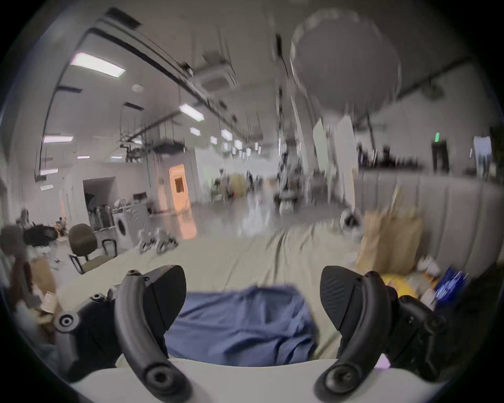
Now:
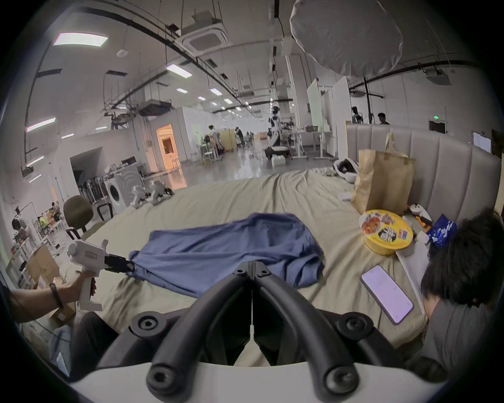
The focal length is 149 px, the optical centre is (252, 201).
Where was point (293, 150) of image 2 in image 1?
[300, 197]
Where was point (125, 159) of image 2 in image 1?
[137, 193]
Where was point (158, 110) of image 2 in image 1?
[172, 149]
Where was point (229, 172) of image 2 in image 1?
[238, 217]
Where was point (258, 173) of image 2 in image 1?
[267, 219]
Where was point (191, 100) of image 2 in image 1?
[204, 141]
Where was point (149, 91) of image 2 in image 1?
[163, 129]
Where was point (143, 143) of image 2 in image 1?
[155, 180]
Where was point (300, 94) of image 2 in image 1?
[307, 136]
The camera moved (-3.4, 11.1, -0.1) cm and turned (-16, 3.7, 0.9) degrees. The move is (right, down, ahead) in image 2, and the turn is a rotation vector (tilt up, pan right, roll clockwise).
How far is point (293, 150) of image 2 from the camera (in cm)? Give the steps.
Same point in image 1: (300, 197)
Lens distortion: small
Without the rotation = (300, 197) rotated by (16, -3.7, -0.9) degrees = (291, 154)
Disparity in y = 154 − 150 = 4 px, too small to triangulate
Depth by eye ≈ 458.2 cm
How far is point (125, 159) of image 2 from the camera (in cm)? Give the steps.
Same point in image 1: (137, 193)
Lens distortion: too large to triangulate
Depth by eye ≈ 527.8 cm
